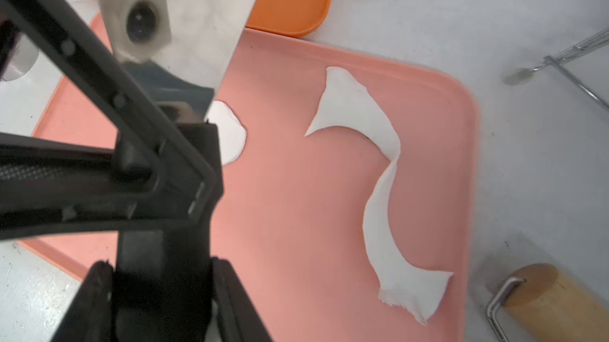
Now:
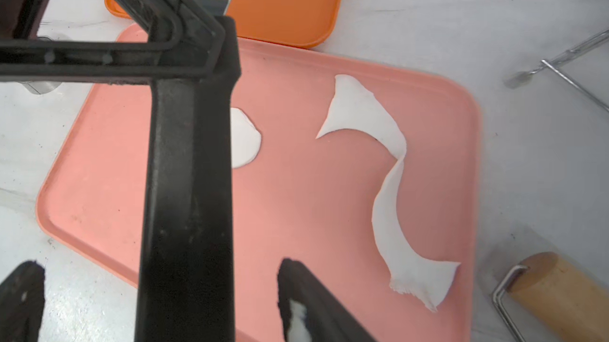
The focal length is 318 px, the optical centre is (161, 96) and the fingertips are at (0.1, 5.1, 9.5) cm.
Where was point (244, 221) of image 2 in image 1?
[226, 225]
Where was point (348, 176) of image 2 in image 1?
[338, 178]
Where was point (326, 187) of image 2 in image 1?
[315, 189]
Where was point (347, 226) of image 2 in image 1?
[336, 232]
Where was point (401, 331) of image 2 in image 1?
out of view
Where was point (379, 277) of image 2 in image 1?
[368, 287]
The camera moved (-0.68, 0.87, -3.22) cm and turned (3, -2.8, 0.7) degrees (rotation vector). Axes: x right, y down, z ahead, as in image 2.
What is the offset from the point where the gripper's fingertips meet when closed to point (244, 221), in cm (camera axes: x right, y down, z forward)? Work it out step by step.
In image 1: (226, 225)
Lens distortion: small
Without the rotation = (226, 225) rotated by (-3, 2.8, -0.7) degrees = (246, 246)
Disparity in y = 246 - 221 = 25 px
Pixels from centre = 246 - 96 = 150 px
Depth = (focal length * move down - pixels from centre * move ahead) / disparity = (318 * 0.87 - 150 * (-3.22)) / 25 = (276.66 - (-483)) / 25 = 759.66 / 25 = 30.4 cm
Right of the camera ~ 7.9 cm
Down from the camera ~ 11.1 cm
Offset = (right, down, depth) - fingertips = (7.9, 11.1, 30.4) - (0.1, 5.1, 9.5) = (7.8, 6.0, 20.9) cm
Between the fingers? no
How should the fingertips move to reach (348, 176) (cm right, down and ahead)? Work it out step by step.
In image 1: (338, 178)
Lens distortion: small
Without the rotation = (338, 178) rotated by (-3, 2.8, -0.7) degrees = (363, 196)
Disparity in y = 196 - 176 = 20 px
Pixels from centre = 196 - 96 = 100 px
Depth = (focal length * move down - pixels from centre * move ahead) / disparity = (318 * 0.87 - 100 * (-3.22)) / 20 = (276.66 - (-322)) / 20 = 598.66 / 20 = 29.9 cm
Right of the camera ~ 17.6 cm
Down from the camera ~ 7.0 cm
Offset = (right, down, depth) - fingertips = (17.6, 7.0, 29.9) - (0.1, 5.1, 9.5) = (17.5, 1.9, 20.4) cm
Between the fingers? no
